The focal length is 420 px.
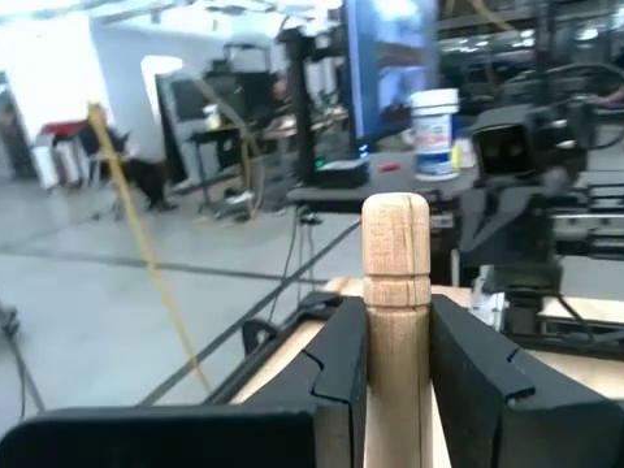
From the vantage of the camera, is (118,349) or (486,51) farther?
(486,51)

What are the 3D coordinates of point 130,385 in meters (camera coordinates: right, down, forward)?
(-0.860, 0.724, 2.081)

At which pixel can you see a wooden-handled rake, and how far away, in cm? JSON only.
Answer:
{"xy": [397, 280], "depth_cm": 9.2}

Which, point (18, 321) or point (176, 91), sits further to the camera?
point (176, 91)

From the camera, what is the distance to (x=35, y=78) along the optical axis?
5.018 meters

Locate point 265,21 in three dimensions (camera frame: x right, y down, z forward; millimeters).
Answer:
(-510, -2401, 4823)

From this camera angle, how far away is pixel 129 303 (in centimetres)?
297.8

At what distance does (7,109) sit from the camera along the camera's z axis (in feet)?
16.777

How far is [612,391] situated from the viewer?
0.481 meters

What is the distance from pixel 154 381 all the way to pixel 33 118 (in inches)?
172.85

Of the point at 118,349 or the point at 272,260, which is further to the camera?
the point at 272,260

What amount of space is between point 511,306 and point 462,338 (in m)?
0.601

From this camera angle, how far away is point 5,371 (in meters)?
2.363

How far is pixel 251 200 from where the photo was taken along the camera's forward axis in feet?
15.676

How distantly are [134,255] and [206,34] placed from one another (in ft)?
8.584

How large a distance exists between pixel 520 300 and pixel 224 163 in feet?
15.122

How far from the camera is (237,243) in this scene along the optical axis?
3.924 meters

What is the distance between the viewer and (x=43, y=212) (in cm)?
540.3
